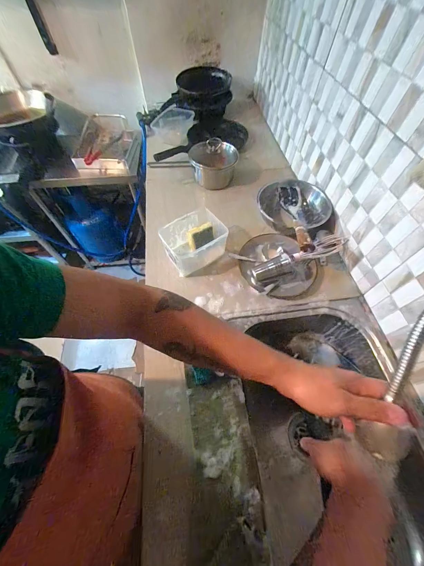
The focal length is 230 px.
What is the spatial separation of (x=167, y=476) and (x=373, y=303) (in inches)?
23.76

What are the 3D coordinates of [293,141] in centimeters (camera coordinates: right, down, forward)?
(31.2, -53.9, 86.8)

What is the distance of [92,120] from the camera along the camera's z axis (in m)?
1.10

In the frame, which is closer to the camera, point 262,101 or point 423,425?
point 423,425

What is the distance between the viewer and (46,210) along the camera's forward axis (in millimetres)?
1209

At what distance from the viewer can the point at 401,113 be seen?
45.8 centimetres

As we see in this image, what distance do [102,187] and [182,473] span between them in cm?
118.5

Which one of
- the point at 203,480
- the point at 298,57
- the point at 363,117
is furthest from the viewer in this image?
the point at 298,57

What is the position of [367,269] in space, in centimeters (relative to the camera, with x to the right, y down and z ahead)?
(40.7, -3.5, 59.3)

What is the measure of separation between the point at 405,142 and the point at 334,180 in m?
0.23

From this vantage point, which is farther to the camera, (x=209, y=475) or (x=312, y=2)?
(x=312, y=2)

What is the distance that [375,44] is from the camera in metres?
0.49

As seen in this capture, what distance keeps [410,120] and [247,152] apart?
0.66 metres

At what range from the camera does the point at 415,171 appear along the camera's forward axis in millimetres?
419

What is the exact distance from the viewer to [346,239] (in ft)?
2.11

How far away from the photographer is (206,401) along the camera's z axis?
491 mm

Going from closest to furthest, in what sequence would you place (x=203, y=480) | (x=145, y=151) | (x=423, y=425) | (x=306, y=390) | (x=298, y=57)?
(x=306, y=390) < (x=203, y=480) < (x=423, y=425) < (x=298, y=57) < (x=145, y=151)

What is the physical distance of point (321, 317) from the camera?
25.62 inches

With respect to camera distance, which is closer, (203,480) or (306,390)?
(306,390)

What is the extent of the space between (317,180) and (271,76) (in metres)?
0.64

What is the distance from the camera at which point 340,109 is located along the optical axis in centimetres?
61.2

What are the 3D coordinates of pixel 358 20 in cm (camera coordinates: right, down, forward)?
(34.0, -61.0, 52.7)

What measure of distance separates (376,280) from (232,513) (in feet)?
1.90
